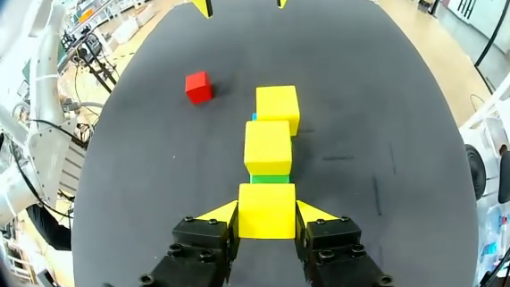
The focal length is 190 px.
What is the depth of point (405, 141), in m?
0.209
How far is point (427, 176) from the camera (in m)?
0.184
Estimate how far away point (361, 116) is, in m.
0.230
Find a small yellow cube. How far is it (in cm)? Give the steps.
Position in the image: (266, 208)
Edges: (238, 211), (295, 211)
Apparent size = 295 - 238 = 57 px
Physical size ≈ 2.9 cm
Distance = focal length × physical size / apparent size = 190 × 2.9 / 57 = 9.7 cm
